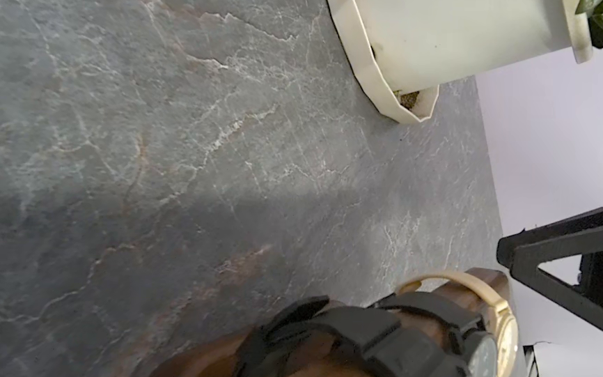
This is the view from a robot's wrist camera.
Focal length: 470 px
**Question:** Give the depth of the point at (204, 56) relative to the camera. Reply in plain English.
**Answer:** The range from the camera to the point at (204, 56) is 22.1 centimeters.

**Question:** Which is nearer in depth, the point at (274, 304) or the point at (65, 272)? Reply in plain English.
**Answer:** Looking at the point at (274, 304) and the point at (65, 272), the camera sits closer to the point at (65, 272).

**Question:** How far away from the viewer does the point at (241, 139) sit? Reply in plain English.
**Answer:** From where the picture was taken, the point at (241, 139) is about 22.9 centimeters away.

